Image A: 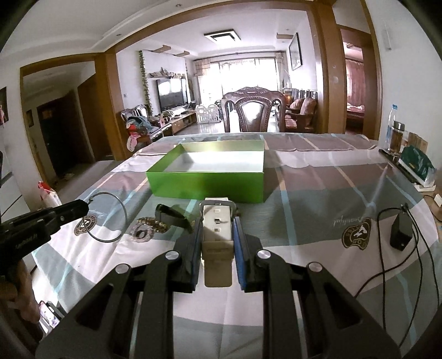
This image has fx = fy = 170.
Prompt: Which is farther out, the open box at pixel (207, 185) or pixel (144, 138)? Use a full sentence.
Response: Comparing how far the open box at pixel (207, 185) and pixel (144, 138) are from the camera, the farther is pixel (144, 138).

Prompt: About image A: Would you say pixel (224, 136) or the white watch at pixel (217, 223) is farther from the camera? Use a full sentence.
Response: Depth comparison of pixel (224, 136) and the white watch at pixel (217, 223): the farther is pixel (224, 136).

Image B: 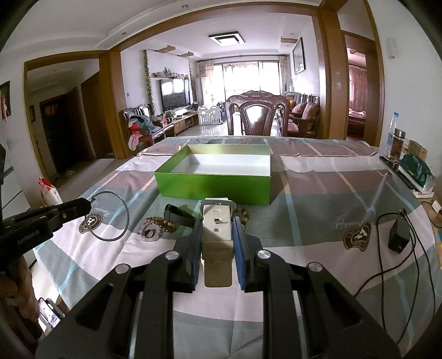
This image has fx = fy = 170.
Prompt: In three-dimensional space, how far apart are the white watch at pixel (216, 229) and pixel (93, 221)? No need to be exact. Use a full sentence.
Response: Between the white watch at pixel (216, 229) and pixel (93, 221), the distance is 41 cm.

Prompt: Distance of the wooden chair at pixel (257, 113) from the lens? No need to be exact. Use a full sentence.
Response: In camera coordinates, the wooden chair at pixel (257, 113) has a depth of 106 cm.

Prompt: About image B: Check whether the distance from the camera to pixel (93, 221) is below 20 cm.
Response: no

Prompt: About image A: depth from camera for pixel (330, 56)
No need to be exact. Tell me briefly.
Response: Pixel (330, 56) appears at a camera distance of 135 cm.

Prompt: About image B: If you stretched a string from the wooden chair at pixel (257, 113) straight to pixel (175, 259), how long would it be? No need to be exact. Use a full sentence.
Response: Pixel (175, 259) lies at a distance from the wooden chair at pixel (257, 113) of about 114 cm.

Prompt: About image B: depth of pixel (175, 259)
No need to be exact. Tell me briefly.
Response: The camera is separated from pixel (175, 259) by 7 cm.

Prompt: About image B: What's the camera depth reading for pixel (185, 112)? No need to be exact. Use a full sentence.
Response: From where the picture was taken, pixel (185, 112) is about 483 cm away.

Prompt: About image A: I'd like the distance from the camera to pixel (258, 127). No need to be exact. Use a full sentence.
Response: By my estimate, pixel (258, 127) is 107 cm from the camera.

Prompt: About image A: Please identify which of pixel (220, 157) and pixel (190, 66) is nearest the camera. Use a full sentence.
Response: From the camera's viewpoint, the closer of pixel (220, 157) and pixel (190, 66) is pixel (220, 157).

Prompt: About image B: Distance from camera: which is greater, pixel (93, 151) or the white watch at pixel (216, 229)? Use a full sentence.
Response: Between pixel (93, 151) and the white watch at pixel (216, 229), the more distant from the lens is pixel (93, 151).

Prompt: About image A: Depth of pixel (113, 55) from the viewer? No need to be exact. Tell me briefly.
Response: The depth of pixel (113, 55) is 218 cm.

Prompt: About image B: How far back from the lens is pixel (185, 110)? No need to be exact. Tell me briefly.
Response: In camera coordinates, pixel (185, 110) has a depth of 492 cm.

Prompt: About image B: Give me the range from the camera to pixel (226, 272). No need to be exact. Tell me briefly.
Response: Pixel (226, 272) is at a depth of 10 cm.

